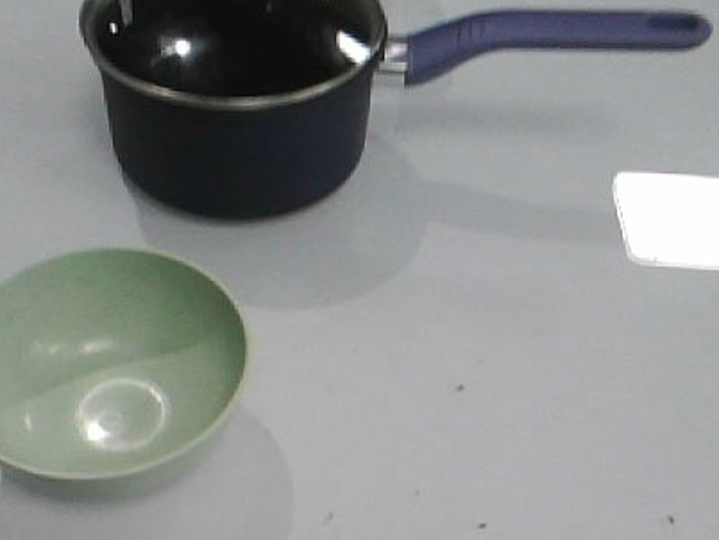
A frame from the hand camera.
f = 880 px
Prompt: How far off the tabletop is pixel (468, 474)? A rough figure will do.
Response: 0 millimeters

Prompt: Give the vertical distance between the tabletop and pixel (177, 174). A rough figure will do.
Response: 31 millimeters

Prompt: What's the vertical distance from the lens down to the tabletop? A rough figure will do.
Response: 364 millimeters

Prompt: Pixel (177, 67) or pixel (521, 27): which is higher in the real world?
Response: Pixel (521, 27)

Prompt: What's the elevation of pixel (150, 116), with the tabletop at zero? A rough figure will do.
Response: 68 millimeters

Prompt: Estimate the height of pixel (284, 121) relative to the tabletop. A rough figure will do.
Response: 74 millimeters

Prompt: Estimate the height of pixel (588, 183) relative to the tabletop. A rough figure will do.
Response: 0 millimeters

